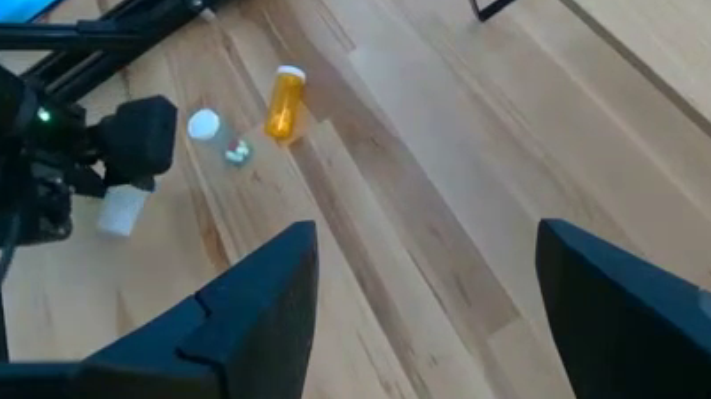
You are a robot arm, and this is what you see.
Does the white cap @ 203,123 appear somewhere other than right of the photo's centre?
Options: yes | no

yes

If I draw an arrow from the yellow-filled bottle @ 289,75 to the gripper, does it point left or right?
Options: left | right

right

